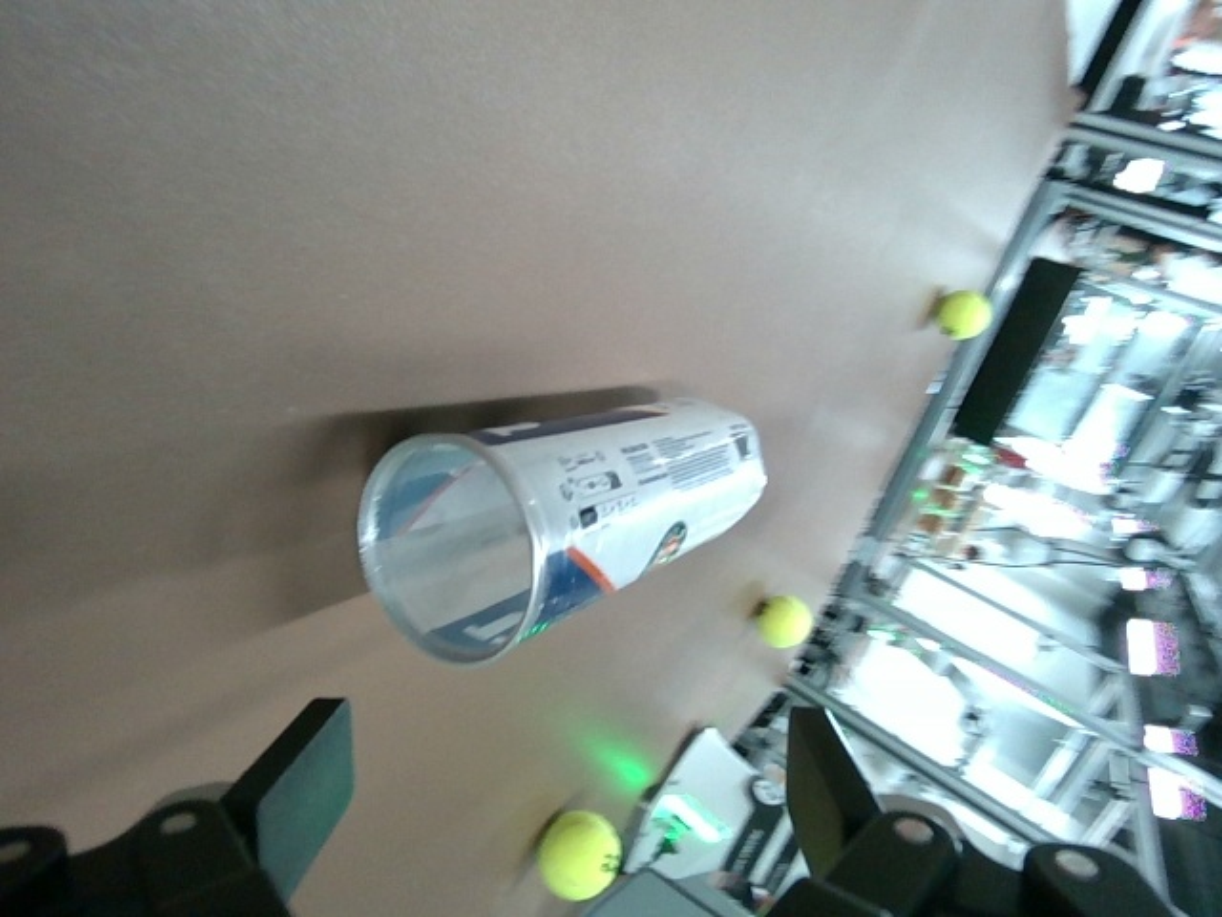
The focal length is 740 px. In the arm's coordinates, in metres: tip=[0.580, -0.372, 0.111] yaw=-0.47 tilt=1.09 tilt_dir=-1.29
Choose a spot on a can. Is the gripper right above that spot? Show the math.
Can: pixel (447, 507)
Going straight down, the gripper lands at: (256, 508)
Offset right in the picture ≈ 0.047 m
Offset up in the picture ≈ -0.026 m
Picture right, in the arm's axes = (cos(yaw), sin(yaw)) = (cos(-0.47), sin(-0.47)) = (0.892, -0.453)
Picture up, in the arm's axes = (-sin(yaw), cos(yaw)) = (0.453, 0.892)
Move = offset right * picture right + offset up * picture up = 0.047 * (0.892, -0.453) + (-0.026) * (0.453, 0.892) = (0.030, -0.044) m
New position = tip + move = (0.580, -0.372) + (0.030, -0.044) = (0.610, -0.416) m
Distance to move = sqrt(0.030^2 + (-0.044)^2) = 0.053 m
Lined up (within 0.02 m)? 0.053 >= 0.02, so no
